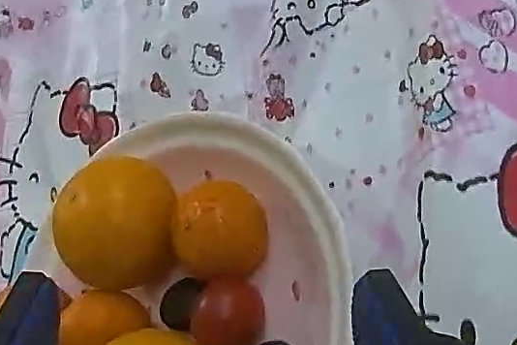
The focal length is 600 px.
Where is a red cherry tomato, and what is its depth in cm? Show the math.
Location: (229, 310)
Edges: (190, 317), (264, 317)
Size in pixels = 264 - 190 = 74 px
Actual size ≈ 3.0 cm
Depth = focal length × actual size / size in pixels = 600 × 3.0 / 74 = 24.3 cm
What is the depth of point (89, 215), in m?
0.261
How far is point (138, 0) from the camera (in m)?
0.349
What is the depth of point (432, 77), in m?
0.213
